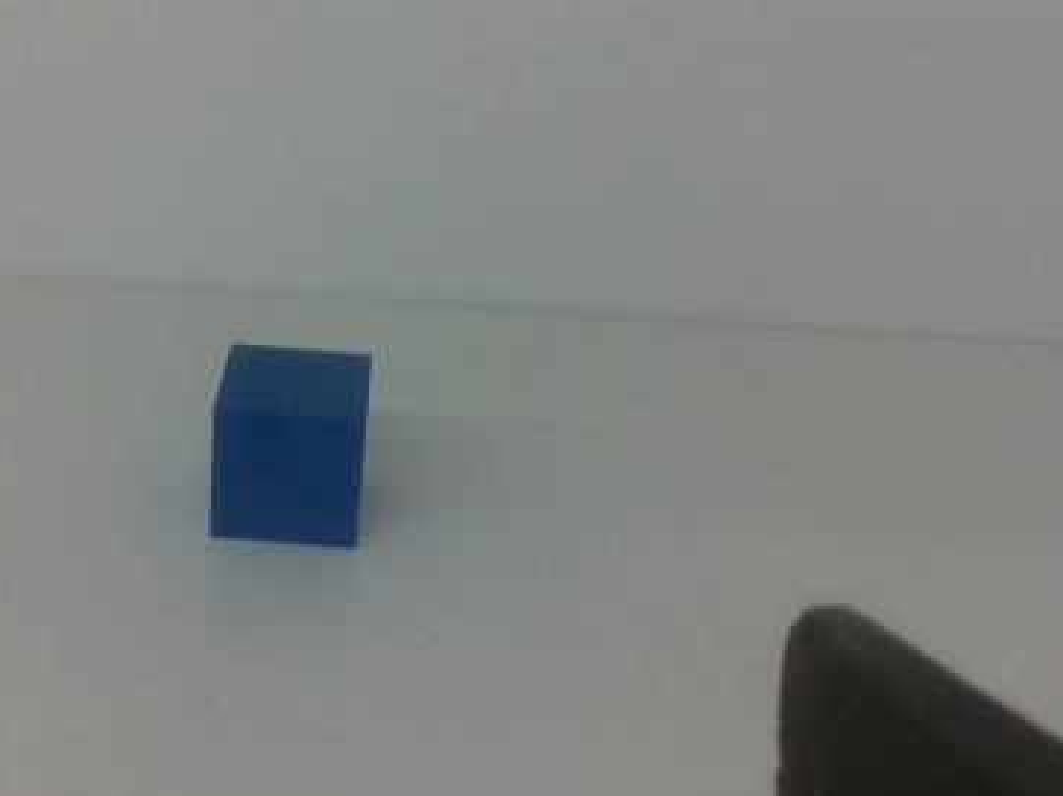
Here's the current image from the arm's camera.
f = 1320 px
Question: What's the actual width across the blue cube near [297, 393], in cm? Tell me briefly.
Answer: The blue cube near [297, 393] measures 4.9 cm across.

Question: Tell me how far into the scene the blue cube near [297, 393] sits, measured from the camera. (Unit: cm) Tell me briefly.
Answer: The blue cube near [297, 393] sits 44.7 cm from the camera.

